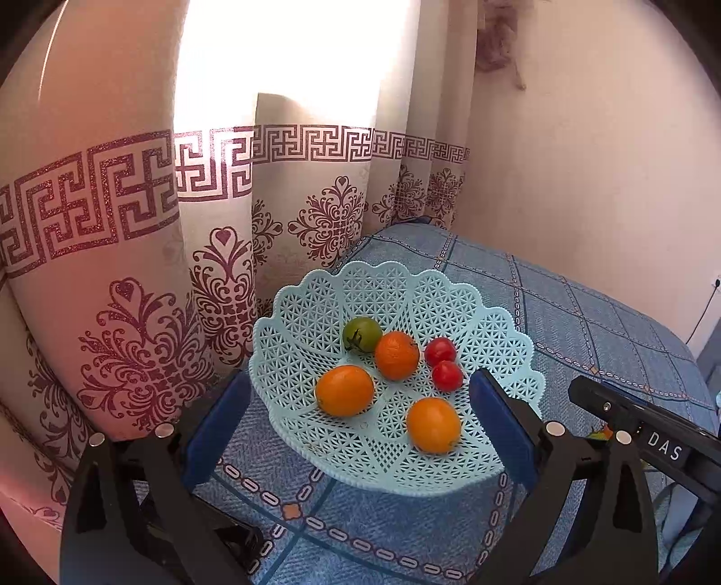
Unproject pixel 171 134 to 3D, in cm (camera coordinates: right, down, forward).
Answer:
(-9.3, -8.0, 9.7)

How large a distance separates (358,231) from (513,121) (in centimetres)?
91.2

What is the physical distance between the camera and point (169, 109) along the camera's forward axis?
0.288 feet

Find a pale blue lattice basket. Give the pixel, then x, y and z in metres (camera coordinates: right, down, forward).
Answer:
(509, 342), at (0.134, 0.042, 0.216)

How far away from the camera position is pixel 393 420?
196mm

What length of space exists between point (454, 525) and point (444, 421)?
0.254 ft

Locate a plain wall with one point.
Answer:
[586,180]

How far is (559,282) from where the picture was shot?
1.434 feet

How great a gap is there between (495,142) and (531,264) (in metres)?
0.697

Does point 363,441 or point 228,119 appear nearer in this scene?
point 228,119

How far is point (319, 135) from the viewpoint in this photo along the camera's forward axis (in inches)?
12.16

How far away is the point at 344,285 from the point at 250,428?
0.155 meters

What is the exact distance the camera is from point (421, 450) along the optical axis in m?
0.169

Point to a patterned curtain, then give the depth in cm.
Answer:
[135, 270], 10.9 cm

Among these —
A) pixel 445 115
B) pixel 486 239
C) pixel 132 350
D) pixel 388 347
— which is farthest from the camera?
pixel 486 239

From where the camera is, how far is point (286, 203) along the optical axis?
1.164 feet

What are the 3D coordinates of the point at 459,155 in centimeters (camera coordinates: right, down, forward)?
(28.4, -39.2, 66.5)

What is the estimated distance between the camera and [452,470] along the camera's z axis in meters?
0.134

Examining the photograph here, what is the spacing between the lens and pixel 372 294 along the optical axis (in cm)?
27.7

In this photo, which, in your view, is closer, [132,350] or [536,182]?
[132,350]

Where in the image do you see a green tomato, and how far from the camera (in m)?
(362, 334), 0.227 m
